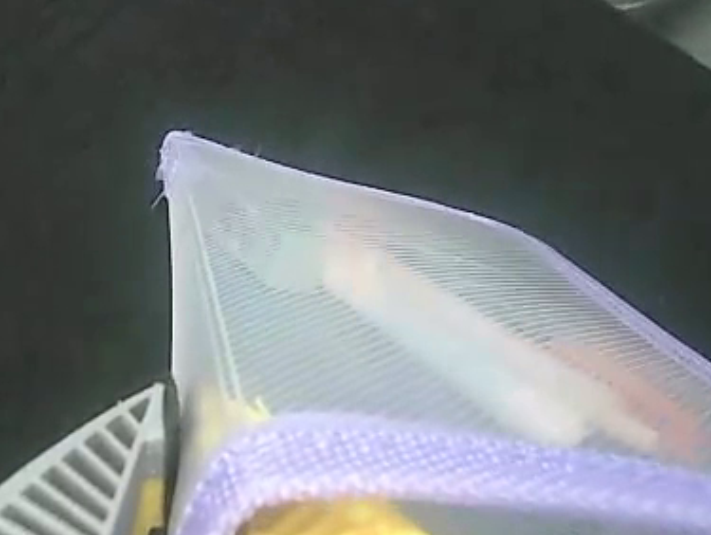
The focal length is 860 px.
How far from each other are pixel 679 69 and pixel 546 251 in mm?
92

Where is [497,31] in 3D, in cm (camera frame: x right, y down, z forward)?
(5.1, -8.6, 31.9)

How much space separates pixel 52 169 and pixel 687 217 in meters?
0.219

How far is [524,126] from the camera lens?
0.312 metres

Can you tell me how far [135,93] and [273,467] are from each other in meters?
0.211

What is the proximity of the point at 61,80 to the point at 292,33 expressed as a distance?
82 mm

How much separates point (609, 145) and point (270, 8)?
13.0 cm

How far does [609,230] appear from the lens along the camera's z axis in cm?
30.8

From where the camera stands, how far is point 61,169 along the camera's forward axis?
0.274 meters

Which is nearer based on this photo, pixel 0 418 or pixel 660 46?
pixel 0 418

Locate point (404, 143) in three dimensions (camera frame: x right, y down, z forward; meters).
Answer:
(0.017, -0.043, 0.301)

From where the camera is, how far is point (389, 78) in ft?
1.005

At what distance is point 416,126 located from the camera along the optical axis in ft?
0.996

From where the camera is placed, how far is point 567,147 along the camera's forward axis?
1.028 feet

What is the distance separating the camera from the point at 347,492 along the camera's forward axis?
104 mm

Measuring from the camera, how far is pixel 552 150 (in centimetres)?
31.2

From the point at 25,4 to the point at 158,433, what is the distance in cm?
21.6

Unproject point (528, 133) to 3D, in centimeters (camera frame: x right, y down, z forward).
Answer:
(6.0, -4.7, 31.1)

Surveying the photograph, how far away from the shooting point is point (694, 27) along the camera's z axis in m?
0.535

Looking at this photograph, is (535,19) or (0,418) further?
(535,19)
